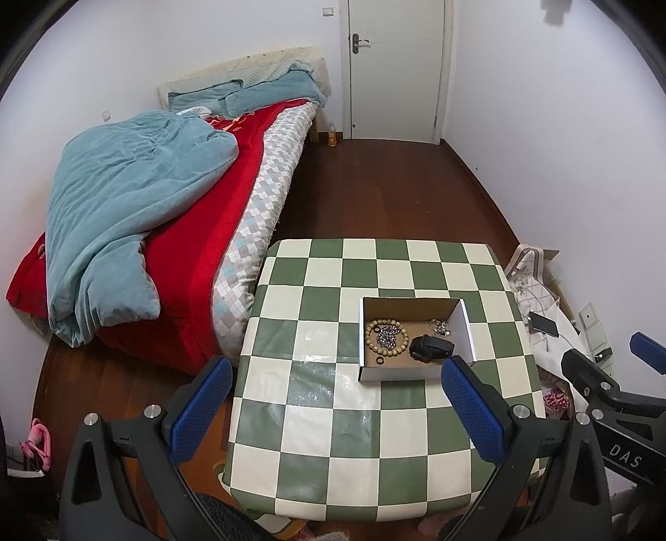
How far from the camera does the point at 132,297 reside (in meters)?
0.40

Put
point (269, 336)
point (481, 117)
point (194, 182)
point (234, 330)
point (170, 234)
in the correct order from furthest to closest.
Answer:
1. point (481, 117)
2. point (194, 182)
3. point (170, 234)
4. point (234, 330)
5. point (269, 336)

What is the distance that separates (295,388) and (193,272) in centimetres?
32.0

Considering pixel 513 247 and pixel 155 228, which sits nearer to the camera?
pixel 155 228

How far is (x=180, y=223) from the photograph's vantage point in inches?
23.18

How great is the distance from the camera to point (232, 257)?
0.55 meters

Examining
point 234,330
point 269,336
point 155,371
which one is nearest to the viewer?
point 269,336

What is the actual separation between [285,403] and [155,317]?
325 millimetres

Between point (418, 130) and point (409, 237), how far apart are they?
4.809 feet

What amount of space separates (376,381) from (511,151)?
145.6cm

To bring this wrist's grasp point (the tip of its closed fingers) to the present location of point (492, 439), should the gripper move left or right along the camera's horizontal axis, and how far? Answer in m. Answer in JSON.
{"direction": "right", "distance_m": 0.052}

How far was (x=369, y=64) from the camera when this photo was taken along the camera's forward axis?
5.014 feet

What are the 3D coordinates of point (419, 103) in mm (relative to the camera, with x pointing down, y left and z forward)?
(-1597, -753, 1785)

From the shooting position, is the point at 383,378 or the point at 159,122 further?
the point at 159,122

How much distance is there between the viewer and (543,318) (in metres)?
0.70

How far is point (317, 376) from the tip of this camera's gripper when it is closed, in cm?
30.1

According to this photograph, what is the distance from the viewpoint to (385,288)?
0.51 meters

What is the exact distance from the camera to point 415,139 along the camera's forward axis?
2089mm

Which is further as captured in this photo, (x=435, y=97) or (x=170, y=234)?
(x=435, y=97)

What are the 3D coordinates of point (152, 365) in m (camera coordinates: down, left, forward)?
(0.346, 0.764, 0.832)

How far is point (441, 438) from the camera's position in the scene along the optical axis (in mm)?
326

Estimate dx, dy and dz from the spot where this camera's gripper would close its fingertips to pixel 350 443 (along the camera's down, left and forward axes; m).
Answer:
(0.209, -0.024, 0.202)

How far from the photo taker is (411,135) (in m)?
2.06

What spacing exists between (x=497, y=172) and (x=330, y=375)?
157.6 cm

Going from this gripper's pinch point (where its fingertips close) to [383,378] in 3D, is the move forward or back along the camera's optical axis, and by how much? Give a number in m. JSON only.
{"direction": "forward", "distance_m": 0.254}

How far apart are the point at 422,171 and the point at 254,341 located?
70.55 inches

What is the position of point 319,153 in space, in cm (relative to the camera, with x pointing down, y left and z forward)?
(-107.8, 13.4, 193.9)
